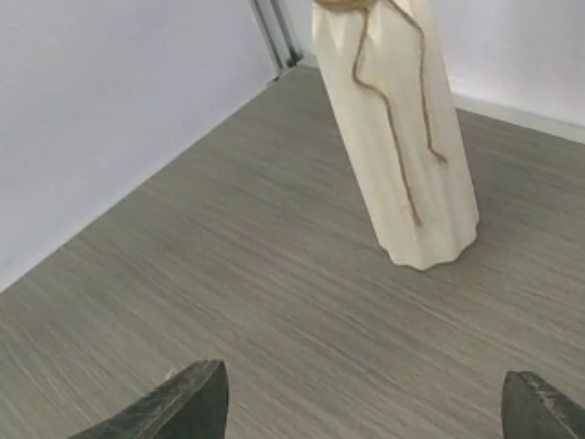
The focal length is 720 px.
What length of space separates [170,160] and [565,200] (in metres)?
0.425

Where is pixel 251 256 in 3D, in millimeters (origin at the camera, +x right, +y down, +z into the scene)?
(-34, 33, 627)

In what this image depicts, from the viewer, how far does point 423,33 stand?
43.4 cm

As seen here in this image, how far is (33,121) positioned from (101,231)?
13.0 centimetres

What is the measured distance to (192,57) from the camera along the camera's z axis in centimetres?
84.9

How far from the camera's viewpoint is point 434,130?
47.3 cm

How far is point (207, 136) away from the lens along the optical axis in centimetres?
80.2

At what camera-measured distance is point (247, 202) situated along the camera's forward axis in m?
0.689

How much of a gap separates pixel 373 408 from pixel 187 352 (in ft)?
0.557

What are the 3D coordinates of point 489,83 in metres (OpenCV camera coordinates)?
(0.190, -0.131, 0.691)

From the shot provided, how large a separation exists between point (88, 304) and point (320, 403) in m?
0.266

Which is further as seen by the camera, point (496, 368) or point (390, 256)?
point (390, 256)

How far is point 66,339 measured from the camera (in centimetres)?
62.7

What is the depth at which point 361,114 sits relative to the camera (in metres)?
0.465

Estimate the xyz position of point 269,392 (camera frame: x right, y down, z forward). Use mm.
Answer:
(-16, 124, 507)

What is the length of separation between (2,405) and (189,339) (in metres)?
0.163

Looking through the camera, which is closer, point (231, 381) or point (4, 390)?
point (231, 381)

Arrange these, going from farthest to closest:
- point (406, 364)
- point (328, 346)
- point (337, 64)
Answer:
point (328, 346), point (406, 364), point (337, 64)

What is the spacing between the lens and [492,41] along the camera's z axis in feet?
2.151

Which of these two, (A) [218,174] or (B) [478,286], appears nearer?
(B) [478,286]

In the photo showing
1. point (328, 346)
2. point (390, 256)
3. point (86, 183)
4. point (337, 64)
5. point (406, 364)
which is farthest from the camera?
point (86, 183)

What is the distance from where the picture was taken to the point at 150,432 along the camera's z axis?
0.105 m

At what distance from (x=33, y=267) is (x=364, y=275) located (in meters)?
0.349
